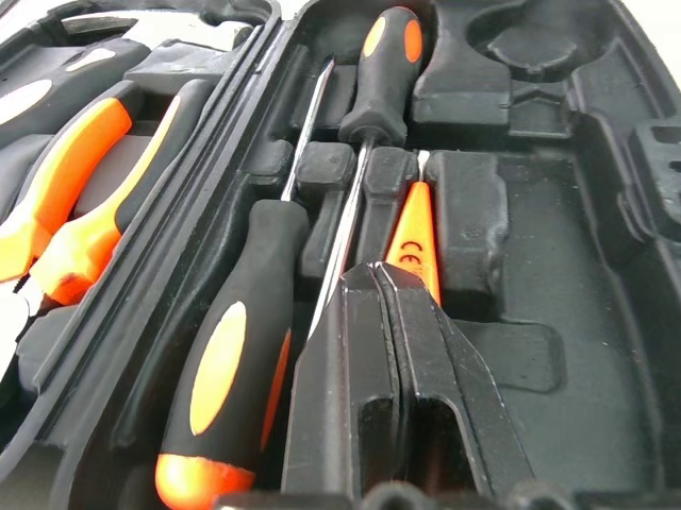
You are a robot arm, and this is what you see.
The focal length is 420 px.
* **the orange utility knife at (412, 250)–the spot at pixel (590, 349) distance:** 5.3 centimetres
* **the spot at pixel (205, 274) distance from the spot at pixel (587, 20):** 18.7 centimetres
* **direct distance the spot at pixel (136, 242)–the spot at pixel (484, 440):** 10.5 centimetres
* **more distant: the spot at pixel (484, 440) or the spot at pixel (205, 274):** the spot at pixel (205, 274)
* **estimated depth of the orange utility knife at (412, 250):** 11.6 centimetres
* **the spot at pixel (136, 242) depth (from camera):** 11.9 centimetres
